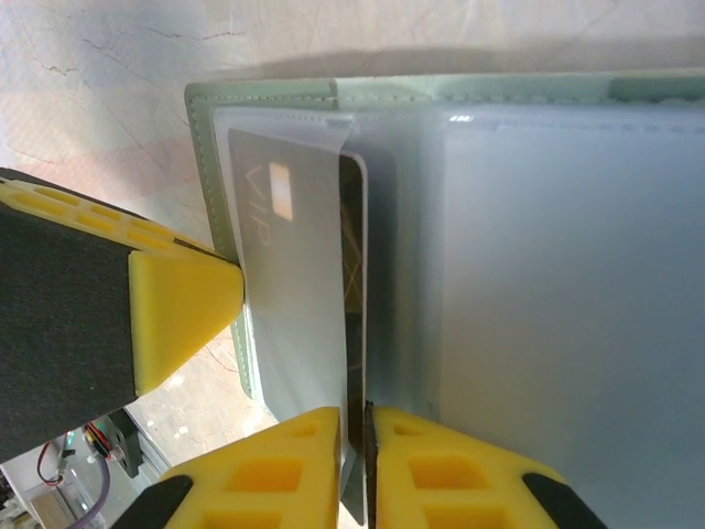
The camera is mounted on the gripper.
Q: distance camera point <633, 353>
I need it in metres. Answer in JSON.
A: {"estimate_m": 0.065}
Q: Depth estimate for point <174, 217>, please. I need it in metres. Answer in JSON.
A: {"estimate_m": 0.151}
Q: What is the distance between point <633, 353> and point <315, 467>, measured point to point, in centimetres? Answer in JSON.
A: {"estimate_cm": 5.1}
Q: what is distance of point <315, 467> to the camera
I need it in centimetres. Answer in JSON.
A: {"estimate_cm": 6.5}
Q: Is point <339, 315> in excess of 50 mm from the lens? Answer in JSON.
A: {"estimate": true}
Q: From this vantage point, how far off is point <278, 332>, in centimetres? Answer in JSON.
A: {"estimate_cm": 12.0}
